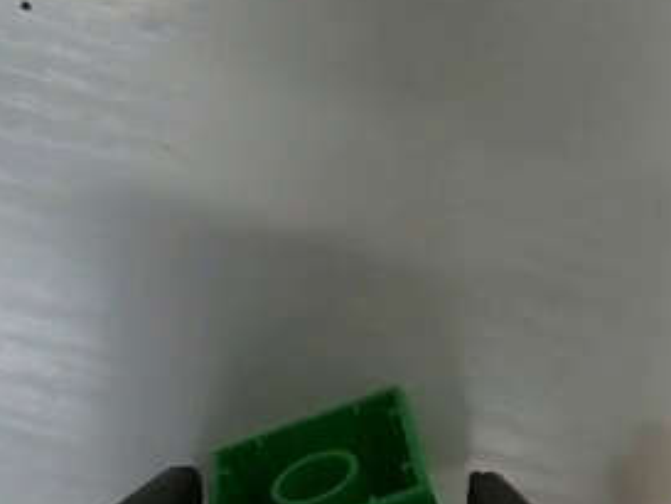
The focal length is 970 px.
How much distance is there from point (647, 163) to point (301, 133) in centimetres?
5.0

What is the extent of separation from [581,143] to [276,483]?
0.214 feet

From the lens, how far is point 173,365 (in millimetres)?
145

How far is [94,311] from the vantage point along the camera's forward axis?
0.142m

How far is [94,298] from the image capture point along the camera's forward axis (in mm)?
142

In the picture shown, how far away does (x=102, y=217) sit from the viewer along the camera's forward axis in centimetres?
13.8

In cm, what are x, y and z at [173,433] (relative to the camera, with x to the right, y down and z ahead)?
(-2.5, 2.8, 14.9)

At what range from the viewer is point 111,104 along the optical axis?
0.134 metres

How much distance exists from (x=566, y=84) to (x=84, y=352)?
0.080 meters

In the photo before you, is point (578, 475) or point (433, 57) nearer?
point (433, 57)

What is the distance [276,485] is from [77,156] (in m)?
0.054

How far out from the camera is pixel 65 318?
142 mm

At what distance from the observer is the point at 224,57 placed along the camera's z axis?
5.24 inches

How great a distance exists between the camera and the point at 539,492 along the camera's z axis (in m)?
0.156

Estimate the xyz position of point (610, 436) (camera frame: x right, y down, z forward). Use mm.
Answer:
(45, 30, 154)

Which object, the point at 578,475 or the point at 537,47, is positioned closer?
the point at 537,47

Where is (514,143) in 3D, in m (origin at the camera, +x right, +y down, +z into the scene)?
(0.025, -0.015, 0.139)

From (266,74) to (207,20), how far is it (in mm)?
10

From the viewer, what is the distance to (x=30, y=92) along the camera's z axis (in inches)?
5.23

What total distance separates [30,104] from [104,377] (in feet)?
0.133
